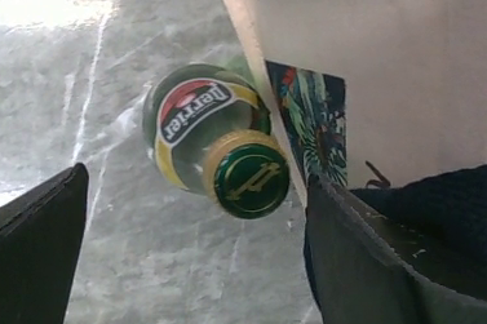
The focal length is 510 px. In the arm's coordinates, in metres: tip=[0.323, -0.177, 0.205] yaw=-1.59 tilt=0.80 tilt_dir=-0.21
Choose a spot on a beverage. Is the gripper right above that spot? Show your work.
Beverage: at (208, 128)
Spot straight below the gripper: (175, 150)
Gap right in the image ≈ 0.012 m
Gap up in the image ≈ 0.010 m
Image right, in the arm's axes = (cos(yaw), sin(yaw)) = (cos(-1.59), sin(-1.59)) = (-0.019, -1.000)
Image up, in the arm's axes = (-sin(yaw), cos(yaw)) = (1.000, -0.019)
Move = gap right × image right + gap up × image up = 0.012 × (-0.019, -1.000) + 0.010 × (1.000, -0.019) = (0.010, -0.012) m
Goal = tip + move = (0.323, -0.177) + (0.010, -0.012) = (0.333, -0.189) m
Length of the move = √(0.010² + (-0.012)²) = 0.016 m
Lined up (within 0.02 m)? 0.016 < 0.02, so yes
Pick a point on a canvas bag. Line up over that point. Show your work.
Canvas bag: at (386, 12)
Spot straight below the gripper: (175, 150)
Gap right in the image ≈ 0.049 m
Gap up in the image ≈ 0.049 m
Image right, in the arm's axes = (cos(yaw), sin(yaw)) = (cos(-1.59), sin(-1.59)) = (-0.019, -1.000)
Image up, in the arm's axes = (-sin(yaw), cos(yaw)) = (1.000, -0.019)
Move = gap right × image right + gap up × image up = 0.049 × (-0.019, -1.000) + 0.049 × (1.000, -0.019) = (0.048, -0.050) m
Goal = tip + move = (0.323, -0.177) + (0.048, -0.050) = (0.371, -0.227) m
Length of the move = √(0.048² + (-0.050)²) = 0.069 m
Lined up before moving (within 0.02 m)? 0.069 ≥ 0.02, so no
